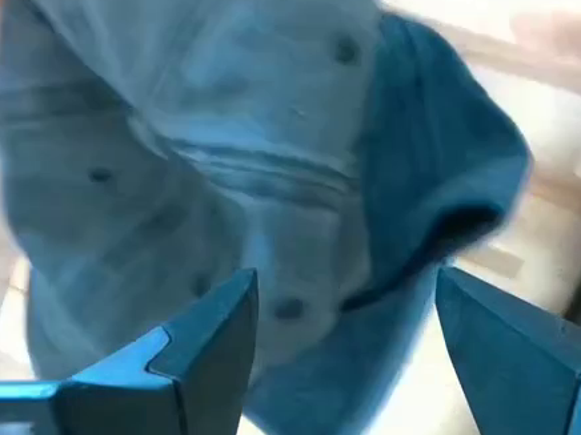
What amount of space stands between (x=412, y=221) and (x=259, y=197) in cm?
9.3

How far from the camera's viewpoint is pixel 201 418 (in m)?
0.065

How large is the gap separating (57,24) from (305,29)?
99 millimetres

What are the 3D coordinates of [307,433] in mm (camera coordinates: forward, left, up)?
(219, -9, -110)

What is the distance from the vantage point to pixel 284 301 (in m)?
0.134

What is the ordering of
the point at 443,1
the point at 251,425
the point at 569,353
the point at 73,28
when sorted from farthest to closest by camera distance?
the point at 251,425
the point at 443,1
the point at 73,28
the point at 569,353

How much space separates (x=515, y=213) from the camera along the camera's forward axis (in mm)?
191

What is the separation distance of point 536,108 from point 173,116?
0.154 m

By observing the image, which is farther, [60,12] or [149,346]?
[60,12]

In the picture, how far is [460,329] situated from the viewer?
0.092 metres

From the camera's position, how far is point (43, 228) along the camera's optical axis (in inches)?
7.41

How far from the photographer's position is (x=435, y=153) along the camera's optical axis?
0.624ft

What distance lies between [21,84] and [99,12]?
5.8cm

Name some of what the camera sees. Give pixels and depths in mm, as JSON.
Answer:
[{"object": "dark grey cap", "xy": [224, 139], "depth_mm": 123}]

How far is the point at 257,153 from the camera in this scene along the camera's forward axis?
0.404 ft

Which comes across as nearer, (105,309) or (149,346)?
(149,346)

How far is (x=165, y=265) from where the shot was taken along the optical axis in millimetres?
183

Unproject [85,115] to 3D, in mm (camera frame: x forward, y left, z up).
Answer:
(177, 81, 41)
